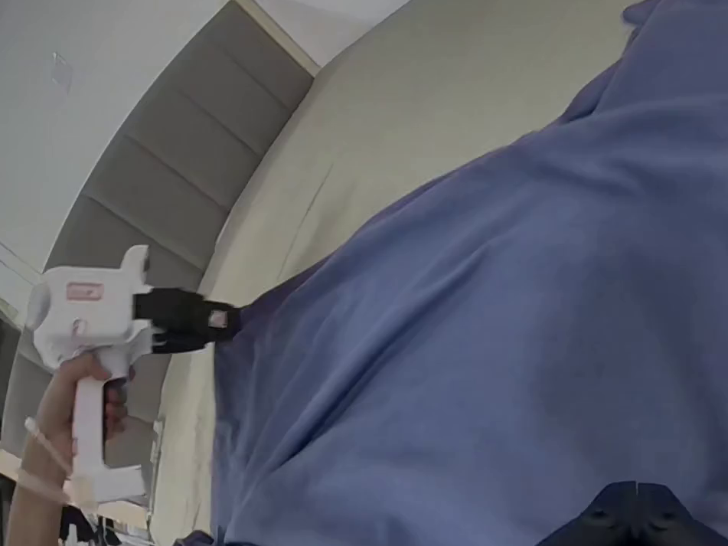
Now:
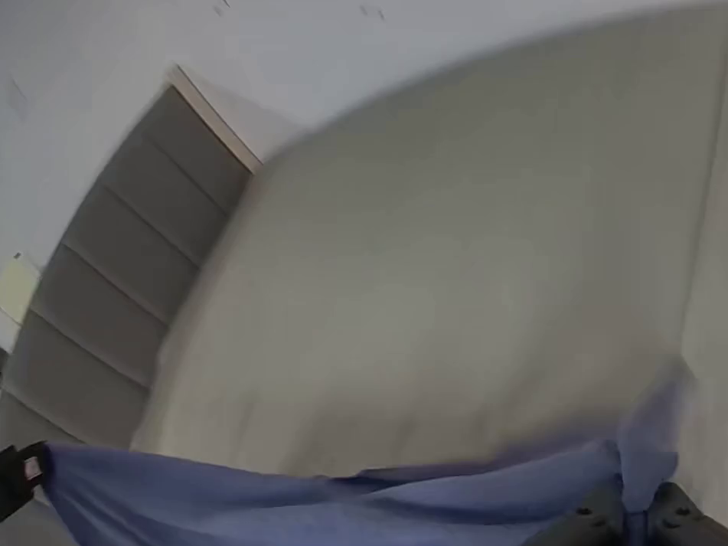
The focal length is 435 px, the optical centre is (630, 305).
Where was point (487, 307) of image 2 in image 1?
[589, 21]
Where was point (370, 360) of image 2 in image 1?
[462, 94]
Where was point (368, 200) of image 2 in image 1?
[450, 22]
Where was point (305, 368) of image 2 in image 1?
[384, 137]
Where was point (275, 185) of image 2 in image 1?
[343, 68]
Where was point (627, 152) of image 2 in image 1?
out of view
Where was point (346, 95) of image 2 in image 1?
out of view
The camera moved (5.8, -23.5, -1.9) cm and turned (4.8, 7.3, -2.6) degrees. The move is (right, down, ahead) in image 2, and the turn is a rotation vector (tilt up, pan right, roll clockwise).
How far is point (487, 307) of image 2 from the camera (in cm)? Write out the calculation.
Match in image 1: (589, 21)
Lens distortion: too large to triangulate
Depth by eye ≈ 37.7 cm
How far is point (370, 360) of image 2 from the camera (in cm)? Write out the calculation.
Match in image 1: (462, 94)
Lens distortion: too large to triangulate
Depth by eye ≈ 38.2 cm
